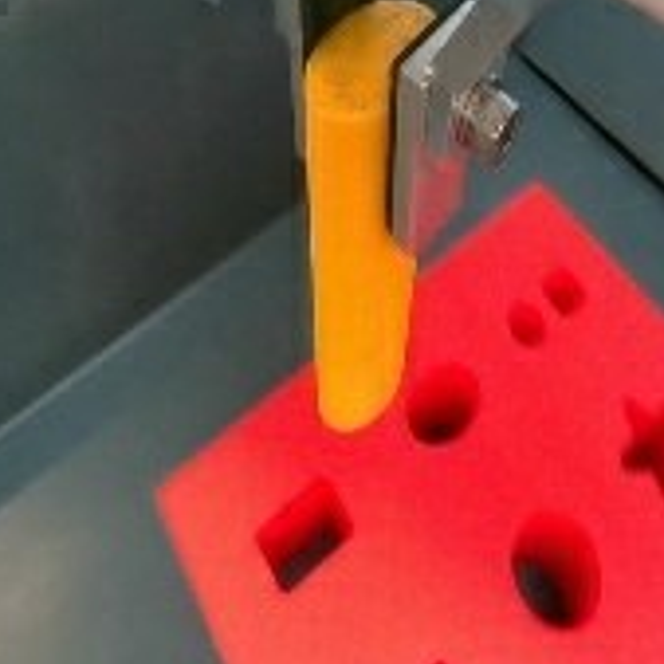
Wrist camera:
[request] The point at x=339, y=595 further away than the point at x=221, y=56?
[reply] no
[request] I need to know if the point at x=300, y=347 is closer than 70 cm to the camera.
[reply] yes
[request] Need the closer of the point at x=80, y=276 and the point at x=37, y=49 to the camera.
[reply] I'd say the point at x=37, y=49.
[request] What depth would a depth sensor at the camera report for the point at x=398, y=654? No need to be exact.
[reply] Estimated at 23 cm.
